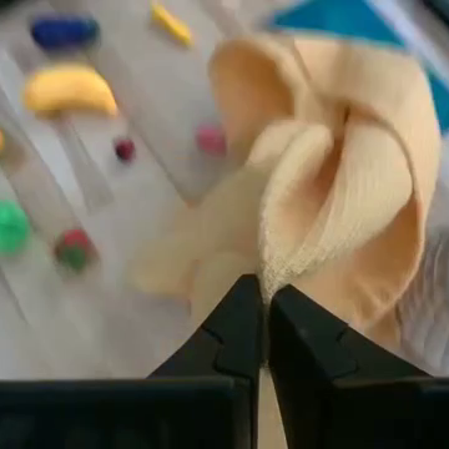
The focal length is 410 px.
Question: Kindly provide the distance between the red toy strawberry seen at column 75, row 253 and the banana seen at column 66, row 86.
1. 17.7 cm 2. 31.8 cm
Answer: 1

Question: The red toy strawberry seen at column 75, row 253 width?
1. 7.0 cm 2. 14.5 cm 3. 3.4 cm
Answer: 3

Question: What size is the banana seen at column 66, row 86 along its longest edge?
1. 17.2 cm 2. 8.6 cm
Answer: 2

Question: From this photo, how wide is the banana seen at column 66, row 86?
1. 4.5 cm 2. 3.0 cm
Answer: 1

